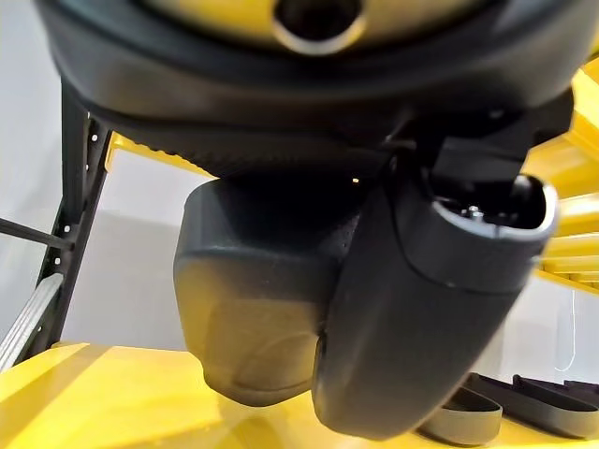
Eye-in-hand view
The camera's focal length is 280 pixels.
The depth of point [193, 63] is 4.5 centimetres.
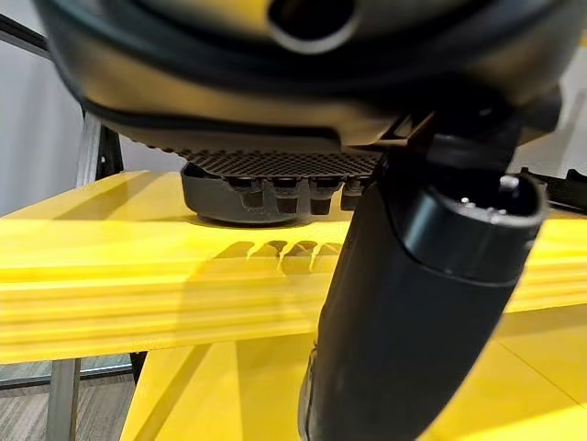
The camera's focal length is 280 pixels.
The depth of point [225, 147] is 6.7 centimetres.
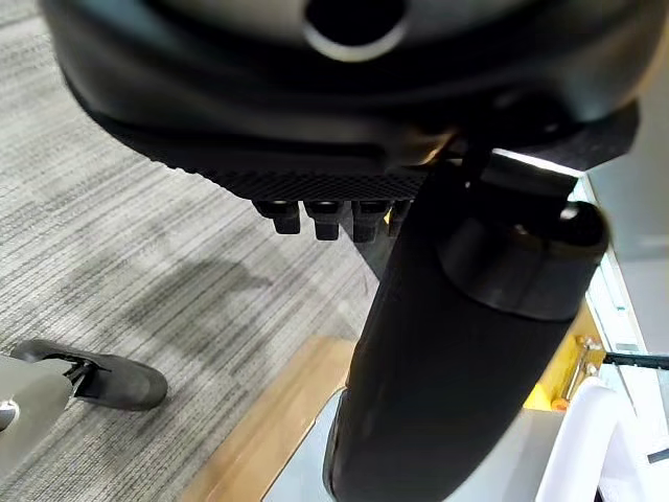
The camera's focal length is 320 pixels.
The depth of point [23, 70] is 47.1 centimetres.
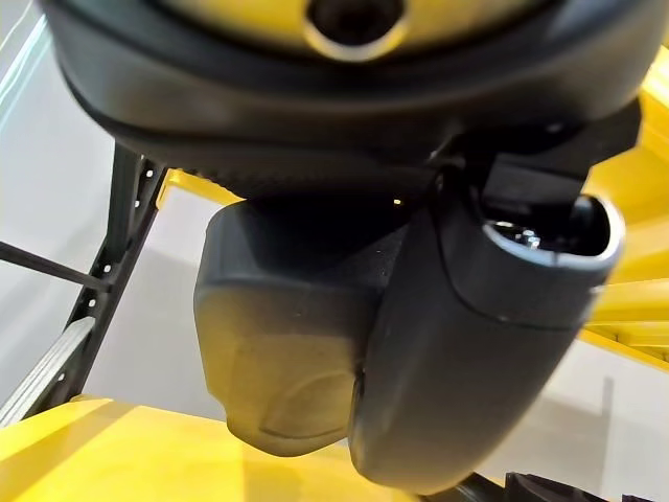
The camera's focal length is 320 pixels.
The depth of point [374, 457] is 8.7 centimetres.
